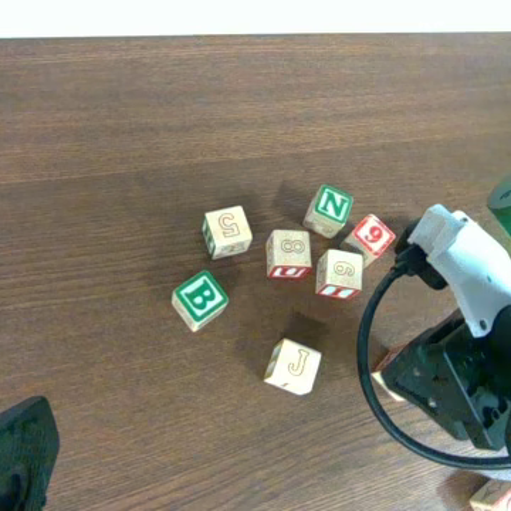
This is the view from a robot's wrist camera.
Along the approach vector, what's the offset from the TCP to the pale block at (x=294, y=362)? 195 mm
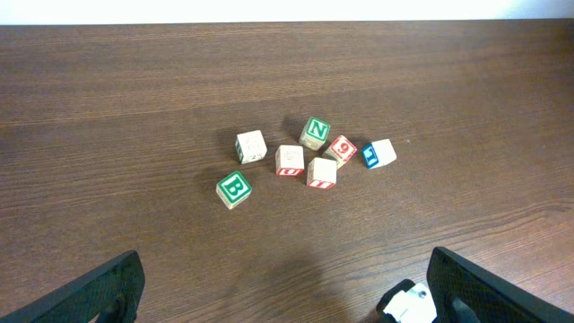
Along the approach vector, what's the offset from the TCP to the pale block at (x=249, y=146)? 259 mm
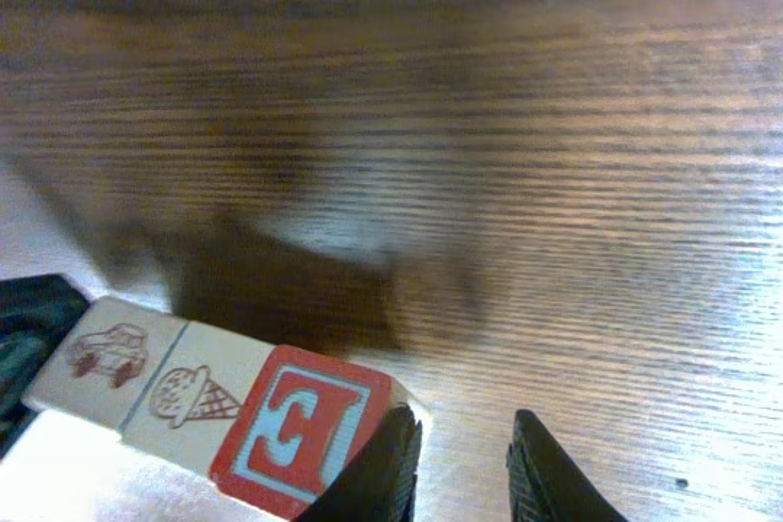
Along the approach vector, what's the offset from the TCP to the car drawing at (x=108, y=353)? 21 mm
